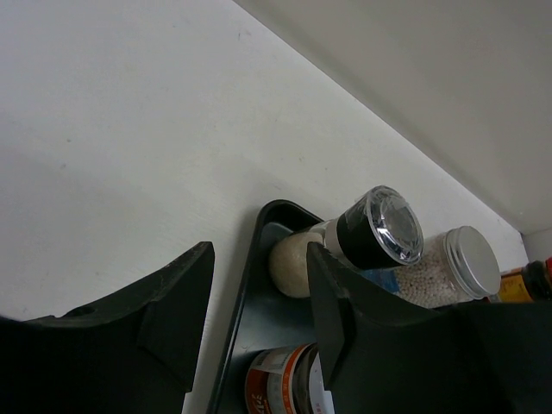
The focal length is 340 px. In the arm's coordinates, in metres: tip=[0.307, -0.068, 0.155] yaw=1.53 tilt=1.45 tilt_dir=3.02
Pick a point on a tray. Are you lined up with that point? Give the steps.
Tray: at (269, 319)
Where the gripper would land if lowered vertically: (150, 315)
Gap right in the image ≈ 0.108 m
Gap up in the image ≈ 0.011 m
Image right, in the arm's axes = (cos(yaw), sin(yaw)) = (cos(1.53), sin(1.53)) = (0.041, 0.999)
Image up, in the arm's axes = (-sin(yaw), cos(yaw)) = (-0.999, 0.041)
Move = gap right · image right + gap up · image up = 0.108 · (0.041, 0.999) + 0.011 · (-0.999, 0.041) = (-0.007, 0.108) m
New position = tip + move = (0.307, -0.068) + (-0.007, 0.108) = (0.300, 0.040) m
Length of the move = √((-0.007)² + 0.108²) = 0.108 m
Lined up (within 0.02 m)? 0.108 ≥ 0.02, so no
